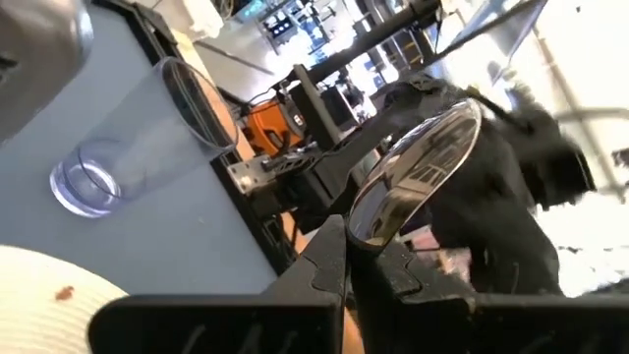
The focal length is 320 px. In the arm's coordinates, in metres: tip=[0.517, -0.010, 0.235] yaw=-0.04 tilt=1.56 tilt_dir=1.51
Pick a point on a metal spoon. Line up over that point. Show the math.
Metal spoon: pixel (418, 171)
Going straight down, the gripper lands: below the picture
Offset right in the picture ≈ -0.018 m
Offset up in the picture ≈ -0.019 m (measured parallel to the ground, though from here the point appears above the landing spot)
Picture right, in the arm's axes = (cos(yaw), sin(yaw)) = (cos(-0.04), sin(-0.04)) = (0.999, -0.040)
Picture up, in the arm's axes = (-sin(yaw), cos(yaw)) = (0.040, 0.999)
Move = offset right · picture right + offset up · picture up = -0.018 · (0.999, -0.040) + (-0.019) · (0.040, 0.999) = (-0.019, -0.018) m
New position = tip + move = (0.517, -0.010) + (-0.019, -0.018) = (0.498, -0.028) m
Distance to move = √((-0.019)² + (-0.018)²) = 0.026 m
Already lined up (within 0.02 m)? 0.026 ≥ 0.02, so no
